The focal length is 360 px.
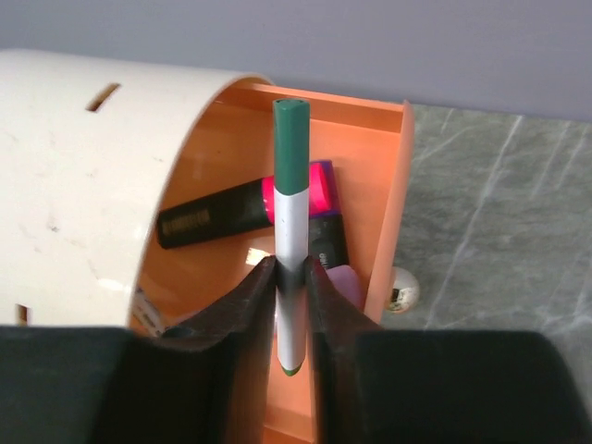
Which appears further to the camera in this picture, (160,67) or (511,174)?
(511,174)

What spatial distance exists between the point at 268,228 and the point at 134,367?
179 mm

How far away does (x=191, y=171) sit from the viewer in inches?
9.12

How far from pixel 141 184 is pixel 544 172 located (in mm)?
378

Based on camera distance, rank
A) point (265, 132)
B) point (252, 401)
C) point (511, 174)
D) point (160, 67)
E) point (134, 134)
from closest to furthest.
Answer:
point (252, 401), point (134, 134), point (160, 67), point (265, 132), point (511, 174)

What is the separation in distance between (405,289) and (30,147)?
191mm

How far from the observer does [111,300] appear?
0.149 metres

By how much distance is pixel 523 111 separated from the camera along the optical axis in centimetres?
37.6

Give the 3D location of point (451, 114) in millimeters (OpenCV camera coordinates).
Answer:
(161, -114, 391)

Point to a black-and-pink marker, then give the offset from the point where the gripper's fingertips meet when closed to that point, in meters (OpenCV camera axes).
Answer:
[217,215], offset (-0.042, -0.021, 0.053)

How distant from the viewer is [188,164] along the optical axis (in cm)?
23.2

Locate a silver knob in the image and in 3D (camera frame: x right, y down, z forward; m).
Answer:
(402, 291), at (0.047, 0.034, 0.170)

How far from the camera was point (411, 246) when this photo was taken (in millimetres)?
375

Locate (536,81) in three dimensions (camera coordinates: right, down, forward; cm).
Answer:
(21.4, -12.7, 33.1)

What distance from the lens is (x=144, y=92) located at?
179 mm

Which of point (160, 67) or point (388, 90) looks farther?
point (388, 90)

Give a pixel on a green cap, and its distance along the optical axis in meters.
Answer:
(292,148), 0.116 meters

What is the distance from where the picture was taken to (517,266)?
0.354 metres

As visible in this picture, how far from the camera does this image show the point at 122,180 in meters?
0.157

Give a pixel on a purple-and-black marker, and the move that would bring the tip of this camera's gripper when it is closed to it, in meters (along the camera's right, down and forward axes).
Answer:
(326,236), offset (0.018, -0.010, 0.049)

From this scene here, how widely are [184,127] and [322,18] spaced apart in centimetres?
21.5
